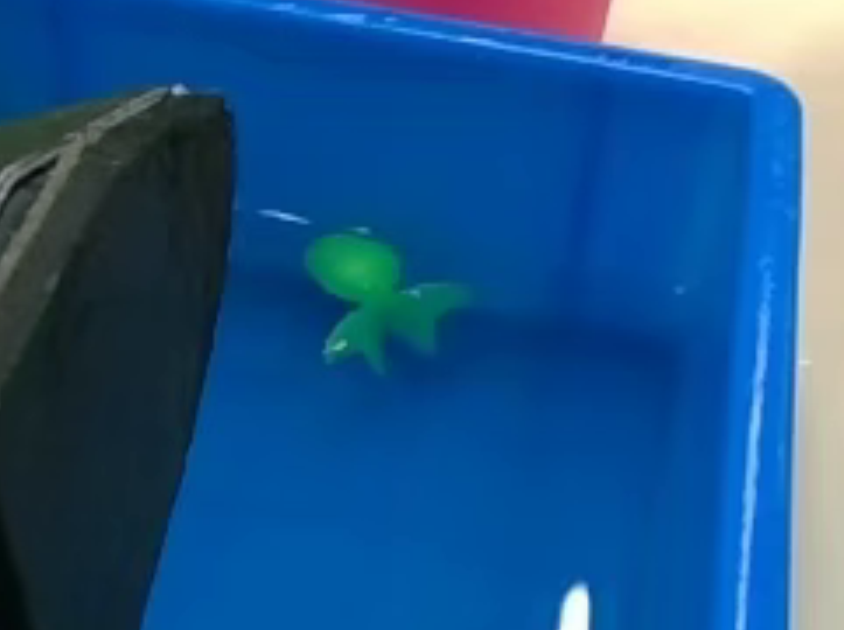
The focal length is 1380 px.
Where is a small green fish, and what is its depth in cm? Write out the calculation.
Pixel: (348, 264)
Edges: (312, 278), (435, 345)
Apparent size = √((435 − 312)² + (345 − 278)²) = 140 px
True size ≈ 3.1 cm
Depth = focal length × true size ÷ apparent size = 1380 × 3.1 ÷ 140 = 30.6 cm
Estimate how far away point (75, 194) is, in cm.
7.1
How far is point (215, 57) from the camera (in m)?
0.288
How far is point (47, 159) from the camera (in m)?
0.073
